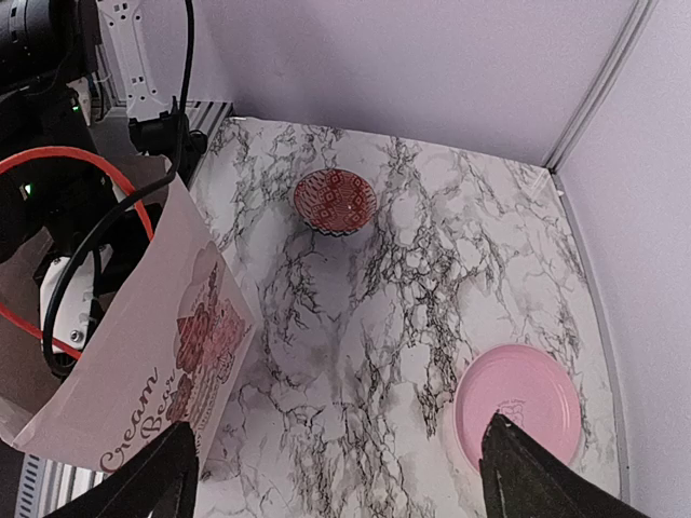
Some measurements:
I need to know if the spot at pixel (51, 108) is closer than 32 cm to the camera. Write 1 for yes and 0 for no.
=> 1
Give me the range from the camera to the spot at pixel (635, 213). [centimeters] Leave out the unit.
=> 48.9
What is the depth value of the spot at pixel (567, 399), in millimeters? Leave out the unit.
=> 421
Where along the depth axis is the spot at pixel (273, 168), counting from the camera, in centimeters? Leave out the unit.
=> 62.1
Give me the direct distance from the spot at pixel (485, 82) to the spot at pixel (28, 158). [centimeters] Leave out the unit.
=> 72.2
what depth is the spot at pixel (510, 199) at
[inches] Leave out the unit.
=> 25.6
